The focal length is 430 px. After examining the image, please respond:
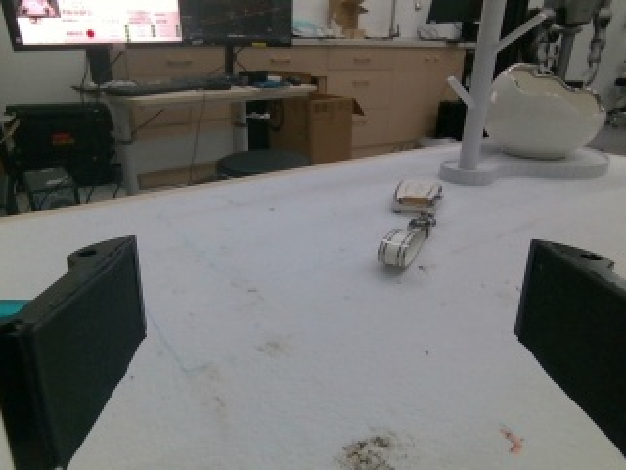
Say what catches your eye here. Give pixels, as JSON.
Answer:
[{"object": "fob", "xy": [409, 222]}]

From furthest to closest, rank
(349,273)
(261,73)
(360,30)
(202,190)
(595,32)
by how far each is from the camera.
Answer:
(595,32)
(360,30)
(261,73)
(202,190)
(349,273)

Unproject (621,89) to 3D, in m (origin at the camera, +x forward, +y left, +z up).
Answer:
(4.170, -2.908, 1.381)

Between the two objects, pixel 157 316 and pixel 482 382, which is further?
pixel 157 316

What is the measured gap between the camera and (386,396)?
0.181 metres

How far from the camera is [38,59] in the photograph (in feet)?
7.807

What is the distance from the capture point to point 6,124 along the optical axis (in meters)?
2.162

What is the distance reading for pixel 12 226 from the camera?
0.338 m

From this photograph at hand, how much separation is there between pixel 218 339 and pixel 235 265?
81 mm

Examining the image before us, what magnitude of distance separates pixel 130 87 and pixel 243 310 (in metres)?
1.439

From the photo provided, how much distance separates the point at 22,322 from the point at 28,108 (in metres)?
2.625

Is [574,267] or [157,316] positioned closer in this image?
[574,267]

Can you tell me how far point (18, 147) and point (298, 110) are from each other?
1495 millimetres

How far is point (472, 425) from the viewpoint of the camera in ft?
0.553

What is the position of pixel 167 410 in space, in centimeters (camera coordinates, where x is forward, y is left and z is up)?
(16.8, 5.9, -7.1)

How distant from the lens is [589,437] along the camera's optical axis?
0.166 m

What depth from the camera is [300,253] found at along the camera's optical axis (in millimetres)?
305

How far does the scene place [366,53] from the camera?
2.851m
